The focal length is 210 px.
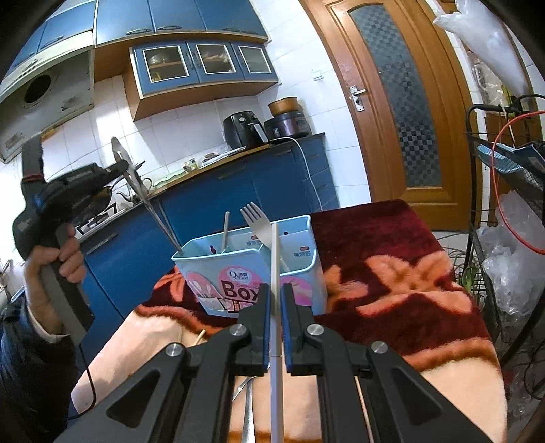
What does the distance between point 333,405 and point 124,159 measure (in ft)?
1.060

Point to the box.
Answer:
(252, 273)

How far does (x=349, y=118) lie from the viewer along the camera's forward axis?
1.215 metres

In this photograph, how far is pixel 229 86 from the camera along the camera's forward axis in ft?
3.731

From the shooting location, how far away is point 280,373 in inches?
4.02

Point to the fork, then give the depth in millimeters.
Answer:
(255, 222), 264 millimeters

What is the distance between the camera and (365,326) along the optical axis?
0.626ft

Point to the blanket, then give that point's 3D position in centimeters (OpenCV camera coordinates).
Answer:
(392, 273), at (16.2, 5.0, 24.9)

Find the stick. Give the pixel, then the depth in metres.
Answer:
(275, 259), 0.142 metres

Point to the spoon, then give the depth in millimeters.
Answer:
(136, 184), 213 millimeters

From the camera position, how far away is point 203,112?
4.209 feet

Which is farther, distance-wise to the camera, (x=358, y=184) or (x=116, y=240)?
(x=358, y=184)

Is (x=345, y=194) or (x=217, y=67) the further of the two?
(x=345, y=194)

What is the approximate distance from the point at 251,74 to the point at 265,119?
1.705 feet

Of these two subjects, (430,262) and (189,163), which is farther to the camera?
(189,163)

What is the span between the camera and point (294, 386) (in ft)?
0.520

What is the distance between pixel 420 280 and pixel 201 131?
1520mm

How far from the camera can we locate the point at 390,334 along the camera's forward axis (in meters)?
0.170

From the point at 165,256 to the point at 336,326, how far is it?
75.4 centimetres

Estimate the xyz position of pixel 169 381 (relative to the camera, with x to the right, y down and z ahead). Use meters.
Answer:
(-0.034, 0.047, 0.049)

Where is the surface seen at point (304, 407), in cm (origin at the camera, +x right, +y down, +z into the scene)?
(2.7, 14.9, 13.6)

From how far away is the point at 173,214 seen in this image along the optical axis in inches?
30.59
